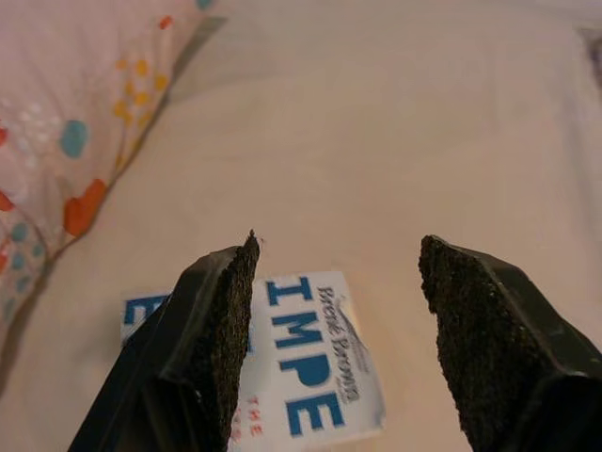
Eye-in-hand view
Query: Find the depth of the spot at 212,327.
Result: about 6.8 cm
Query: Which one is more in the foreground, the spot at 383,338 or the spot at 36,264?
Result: the spot at 36,264
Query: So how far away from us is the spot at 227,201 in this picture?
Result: about 38.7 cm
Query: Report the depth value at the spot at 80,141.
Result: about 30.2 cm
